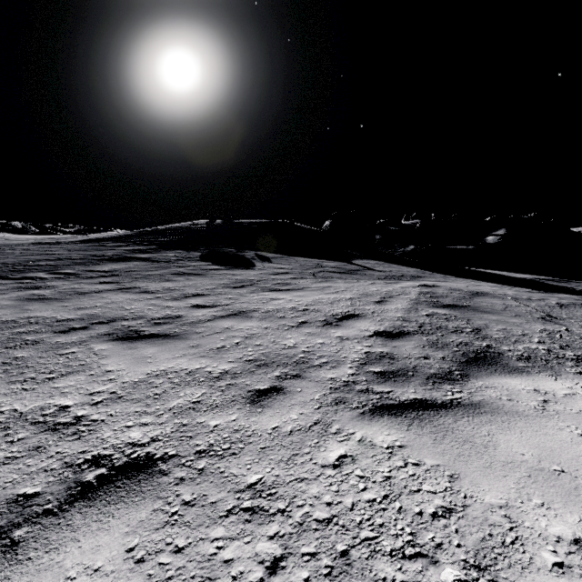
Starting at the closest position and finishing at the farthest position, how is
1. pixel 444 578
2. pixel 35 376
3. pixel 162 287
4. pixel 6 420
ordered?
1. pixel 444 578
2. pixel 6 420
3. pixel 35 376
4. pixel 162 287

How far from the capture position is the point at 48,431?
94.7 inches

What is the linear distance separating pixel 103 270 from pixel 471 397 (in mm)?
11467

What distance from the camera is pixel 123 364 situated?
370cm

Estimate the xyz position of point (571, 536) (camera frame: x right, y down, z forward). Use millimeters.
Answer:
(1300, 1140, 1349)

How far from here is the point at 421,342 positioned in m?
4.14

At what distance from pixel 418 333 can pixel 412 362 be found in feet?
3.50

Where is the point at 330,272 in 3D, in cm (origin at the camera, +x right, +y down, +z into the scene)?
(155, -73, 1142)

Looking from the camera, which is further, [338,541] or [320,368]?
[320,368]

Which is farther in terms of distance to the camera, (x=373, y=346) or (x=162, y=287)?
(x=162, y=287)

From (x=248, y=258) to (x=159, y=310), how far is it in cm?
795

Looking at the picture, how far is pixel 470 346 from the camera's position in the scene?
4.04 metres

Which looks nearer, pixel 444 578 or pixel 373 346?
pixel 444 578

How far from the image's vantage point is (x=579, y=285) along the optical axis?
13.4 metres

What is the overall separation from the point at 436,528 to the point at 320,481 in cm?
64

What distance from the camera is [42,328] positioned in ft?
16.5

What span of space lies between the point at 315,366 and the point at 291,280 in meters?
6.33

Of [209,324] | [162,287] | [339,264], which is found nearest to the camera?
[209,324]

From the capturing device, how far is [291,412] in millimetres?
2566

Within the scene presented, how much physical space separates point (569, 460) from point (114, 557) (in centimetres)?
262

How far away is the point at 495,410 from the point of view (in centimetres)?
244

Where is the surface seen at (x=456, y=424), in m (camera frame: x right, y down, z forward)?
(1.27, 1.02, 2.23)

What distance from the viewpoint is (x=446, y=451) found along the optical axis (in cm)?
196
